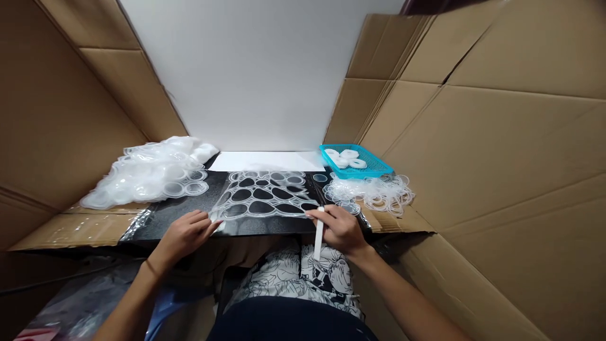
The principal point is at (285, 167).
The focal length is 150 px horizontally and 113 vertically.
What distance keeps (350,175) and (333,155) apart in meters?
0.16

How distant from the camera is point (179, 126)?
1.853ft

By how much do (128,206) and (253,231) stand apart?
0.35m

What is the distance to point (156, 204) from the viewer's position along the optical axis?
1.404 ft

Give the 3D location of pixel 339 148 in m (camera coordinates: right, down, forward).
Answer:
(0.259, -0.123, 0.704)

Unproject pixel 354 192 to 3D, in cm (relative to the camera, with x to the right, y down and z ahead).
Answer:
(22.6, 10.8, 48.1)

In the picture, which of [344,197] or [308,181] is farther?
[308,181]

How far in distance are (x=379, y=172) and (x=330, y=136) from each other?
0.29 metres

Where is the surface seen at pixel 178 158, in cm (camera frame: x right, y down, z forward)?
(-34.2, -3.7, 47.5)

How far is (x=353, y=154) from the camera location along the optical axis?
689mm

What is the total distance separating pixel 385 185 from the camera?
0.51m

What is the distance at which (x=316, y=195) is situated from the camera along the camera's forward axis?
49.8cm

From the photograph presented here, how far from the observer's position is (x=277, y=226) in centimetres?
39.1

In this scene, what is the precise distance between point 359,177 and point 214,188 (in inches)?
20.29

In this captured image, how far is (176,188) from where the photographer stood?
445 millimetres

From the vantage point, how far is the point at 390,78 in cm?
49.0

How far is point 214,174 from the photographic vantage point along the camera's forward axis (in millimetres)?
554

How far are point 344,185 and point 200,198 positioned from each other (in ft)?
1.57

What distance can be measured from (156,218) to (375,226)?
589 mm
